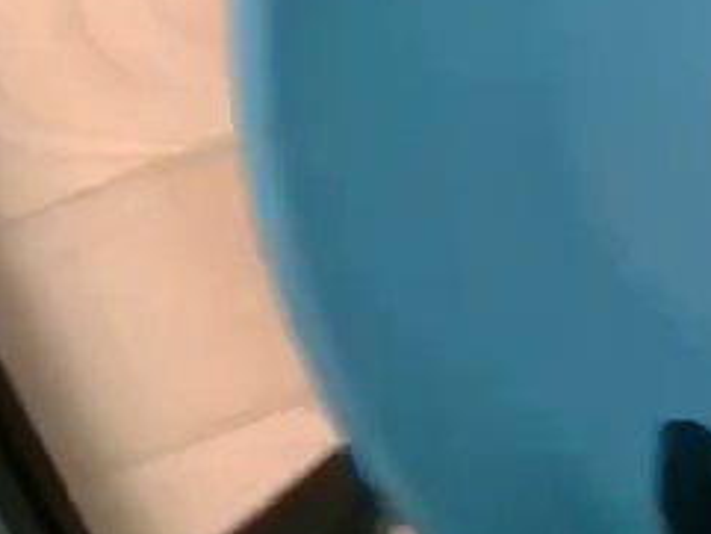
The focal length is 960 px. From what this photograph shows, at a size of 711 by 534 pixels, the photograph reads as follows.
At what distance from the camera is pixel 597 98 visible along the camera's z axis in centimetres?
14.6

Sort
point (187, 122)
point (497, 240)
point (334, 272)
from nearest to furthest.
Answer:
point (334, 272) < point (497, 240) < point (187, 122)

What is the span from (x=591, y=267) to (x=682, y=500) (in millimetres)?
56

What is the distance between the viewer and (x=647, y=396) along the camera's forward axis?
143 millimetres

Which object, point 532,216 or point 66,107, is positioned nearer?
point 532,216

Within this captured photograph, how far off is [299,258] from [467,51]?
0.046 m

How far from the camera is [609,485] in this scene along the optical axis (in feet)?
0.418

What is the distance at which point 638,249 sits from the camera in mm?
150

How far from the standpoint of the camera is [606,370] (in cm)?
14.0

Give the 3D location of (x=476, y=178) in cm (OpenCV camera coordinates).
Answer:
(1.7, -1.2, 13.0)

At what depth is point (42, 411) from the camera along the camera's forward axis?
0.175 metres

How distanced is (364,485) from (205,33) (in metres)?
0.091

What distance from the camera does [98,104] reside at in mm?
162

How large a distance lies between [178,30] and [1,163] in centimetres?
3.8

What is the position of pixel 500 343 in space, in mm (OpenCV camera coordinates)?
(19, 10, 126)

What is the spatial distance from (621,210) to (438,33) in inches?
1.81

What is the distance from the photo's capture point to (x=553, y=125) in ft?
0.470

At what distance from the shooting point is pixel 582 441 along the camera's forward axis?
12.9 centimetres

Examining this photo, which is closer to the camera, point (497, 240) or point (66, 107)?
point (497, 240)

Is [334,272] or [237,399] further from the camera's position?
[237,399]

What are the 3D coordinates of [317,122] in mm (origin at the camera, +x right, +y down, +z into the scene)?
(-4, -16, 104)

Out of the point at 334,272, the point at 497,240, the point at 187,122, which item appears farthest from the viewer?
the point at 187,122

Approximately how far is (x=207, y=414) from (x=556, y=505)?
7.5 centimetres
